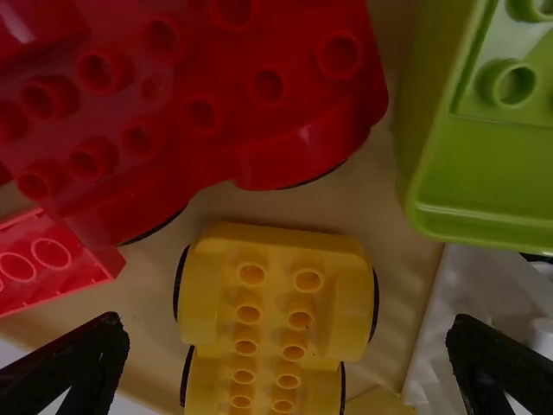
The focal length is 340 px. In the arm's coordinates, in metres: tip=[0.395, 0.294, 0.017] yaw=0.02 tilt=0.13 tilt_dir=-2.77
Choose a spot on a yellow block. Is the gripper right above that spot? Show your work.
Yellow block: pixel (277, 302)
Going straight down, the gripper lands at: (288, 314)
Error right in the picture ≈ -0.003 m
Error up in the picture ≈ 0.003 m
Picture right, in the arm's axes = (cos(yaw), sin(yaw)) = (cos(0.02), sin(0.02)) = (1.000, 0.020)
Picture up, in the arm's axes = (-sin(yaw), cos(yaw)) = (-0.020, 1.000)
Move = error right × picture right + error up × picture up = -0.003 × (1.000, 0.020) + 0.003 × (-0.020, 1.000) = (-0.003, 0.003) m
New position = tip + move = (0.395, 0.294) + (-0.003, 0.003) = (0.392, 0.297) m
Distance to move = √((-0.003)² + 0.003²) = 0.004 m
Lined up (within 0.02 m)? 0.004 < 0.02, so yes
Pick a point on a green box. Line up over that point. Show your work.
Green box: pixel (473, 124)
Going straight down, the gripper lands at: (288, 314)
Error right in the picture ≈ 0.040 m
Error up in the picture ≈ 0.056 m
Picture right, in the arm's axes = (cos(yaw), sin(yaw)) = (cos(0.02), sin(0.02)) = (1.000, 0.020)
Picture up, in the arm's axes = (-sin(yaw), cos(yaw)) = (-0.020, 1.000)
Move = error right × picture right + error up × picture up = 0.040 × (1.000, 0.020) + 0.056 × (-0.020, 1.000) = (0.039, 0.057) m
New position = tip + move = (0.395, 0.294) + (0.039, 0.057) = (0.434, 0.351) m
Distance to move = √(0.039² + 0.057²) = 0.069 m
Lined up before moving (within 0.02 m)? 0.069 ≥ 0.02, so no
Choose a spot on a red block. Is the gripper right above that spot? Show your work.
Red block: pixel (47, 265)
Going straight down, the gripper lands at: (288, 314)
Error right in the picture ≈ -0.079 m
Error up in the picture ≈ 0.009 m
Picture right, in the arm's axes = (cos(yaw), sin(yaw)) = (cos(0.02), sin(0.02)) = (1.000, 0.020)
Picture up, in the arm's axes = (-sin(yaw), cos(yaw)) = (-0.020, 1.000)
Move = error right × picture right + error up × picture up = -0.079 × (1.000, 0.020) + 0.009 × (-0.020, 1.000) = (-0.079, 0.007) m
New position = tip + move = (0.395, 0.294) + (-0.079, 0.007) = (0.316, 0.301) m
Distance to move = √((-0.079)² + 0.007²) = 0.079 m
Lined up (within 0.02 m)? 0.079 ≥ 0.02, so no
